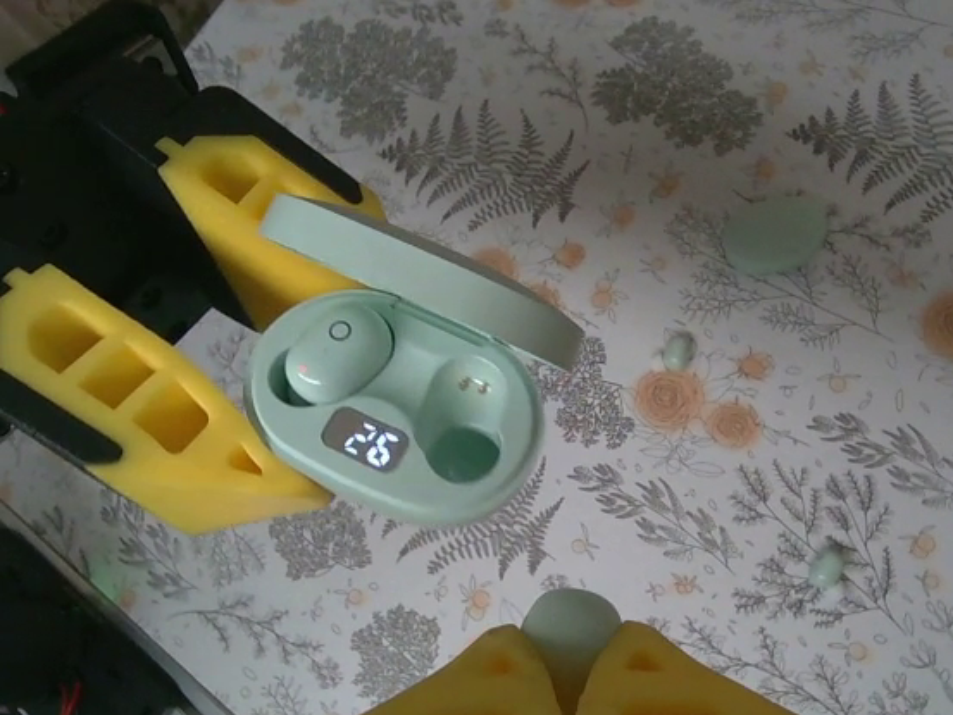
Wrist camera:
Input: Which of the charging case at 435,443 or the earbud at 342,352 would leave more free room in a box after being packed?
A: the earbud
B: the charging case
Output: A
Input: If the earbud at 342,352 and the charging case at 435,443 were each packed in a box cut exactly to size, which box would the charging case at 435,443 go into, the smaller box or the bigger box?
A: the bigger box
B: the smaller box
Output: A
